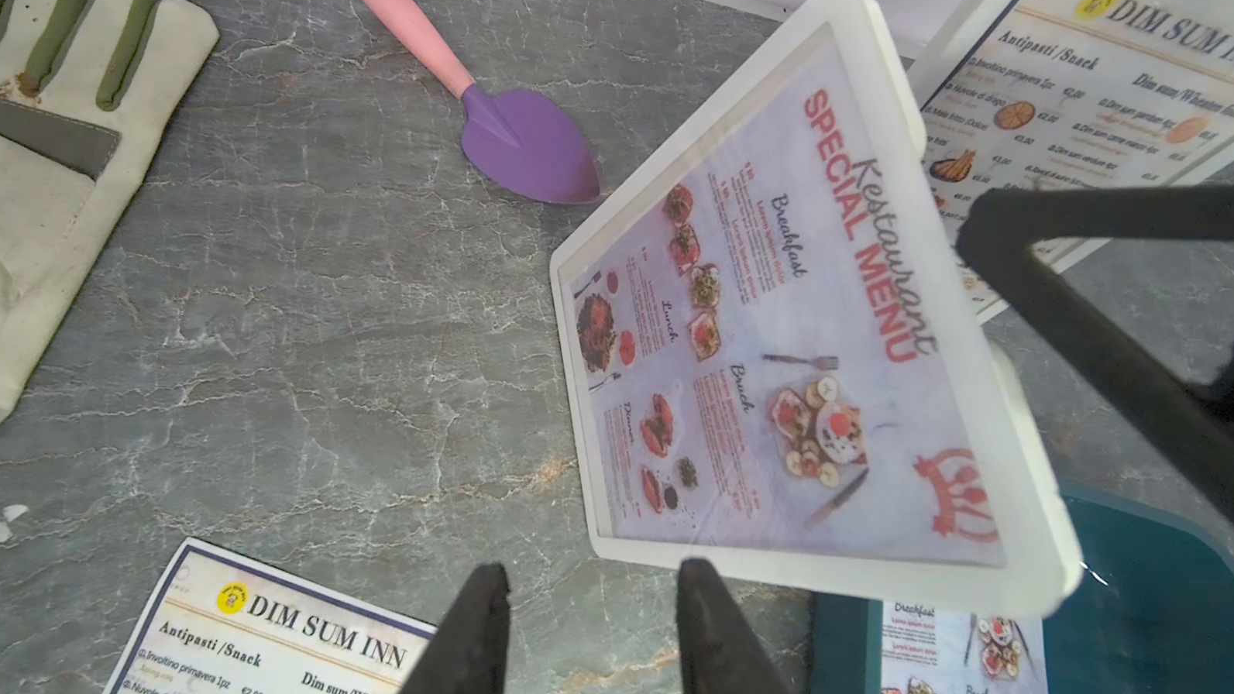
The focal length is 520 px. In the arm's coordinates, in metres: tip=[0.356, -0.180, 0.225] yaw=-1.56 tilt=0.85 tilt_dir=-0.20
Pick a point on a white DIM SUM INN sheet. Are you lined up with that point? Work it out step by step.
White DIM SUM INN sheet: at (1120, 81)
Going straight down, the gripper lands at: (493, 532)
Error right in the picture ≈ 0.247 m
Error up in the picture ≈ 0.175 m
Picture right, in the arm's axes = (cos(yaw), sin(yaw)) = (cos(-1.56), sin(-1.56)) = (0.011, -1.000)
Picture up, in the arm's axes = (-sin(yaw), cos(yaw)) = (1.000, 0.011)
Move = error right * picture right + error up * picture up = 0.247 * (0.011, -1.000) + 0.175 * (1.000, 0.011) = (0.178, -0.245) m
Target = tip + move = (0.356, -0.180) + (0.178, -0.245) = (0.534, -0.425) m
Distance to move = sqrt(0.178^2 + (-0.245)^2) = 0.303 m
Lined up (within 0.02 m)? 0.303 >= 0.02, so no
